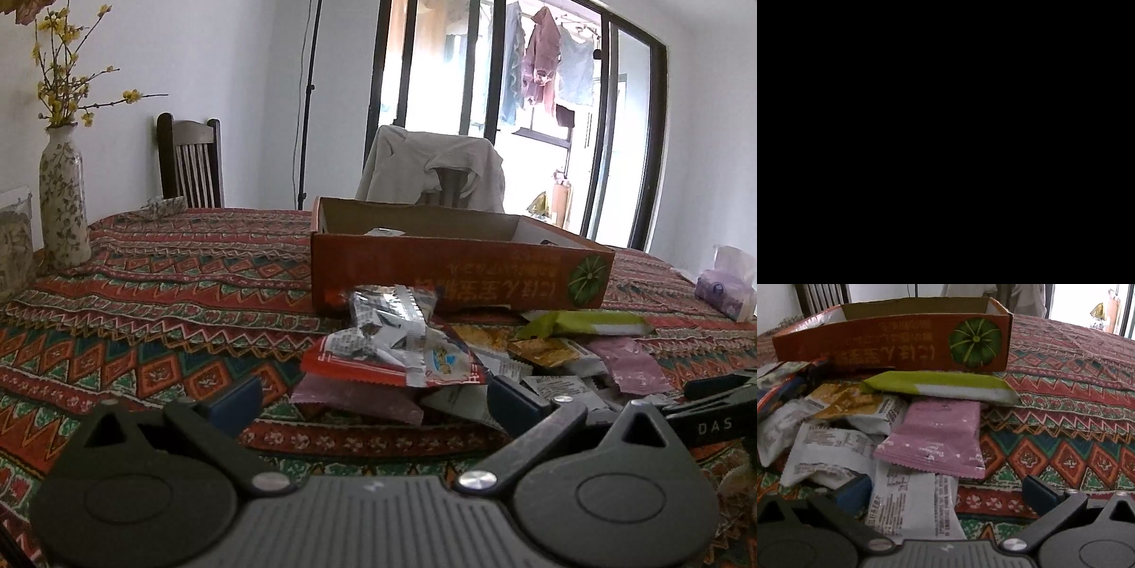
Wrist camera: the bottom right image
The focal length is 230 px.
How much length does the long green-and-white bar wrapper near (940, 387) have? Tell me briefly. -> It measures roughly 131 millimetres.
What's the straight distance from the white printed wrapper near (914, 504) over to the long green-and-white bar wrapper near (940, 387)? Tell me briefly. -> Around 103 millimetres.
depth check: the pink rectangular snack packet near (937, 439) vs the white printed wrapper near (914, 504), which is farther
Tell me briefly. -> My answer is the pink rectangular snack packet.
